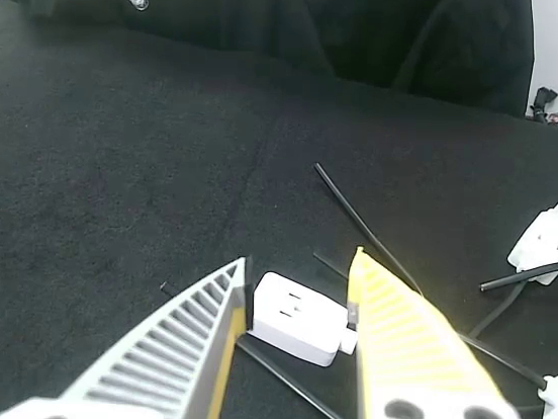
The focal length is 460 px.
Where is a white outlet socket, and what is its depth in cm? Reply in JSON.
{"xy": [293, 320], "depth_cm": 22.5}
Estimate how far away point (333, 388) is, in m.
0.23
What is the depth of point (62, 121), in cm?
33.9
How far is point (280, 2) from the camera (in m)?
0.44
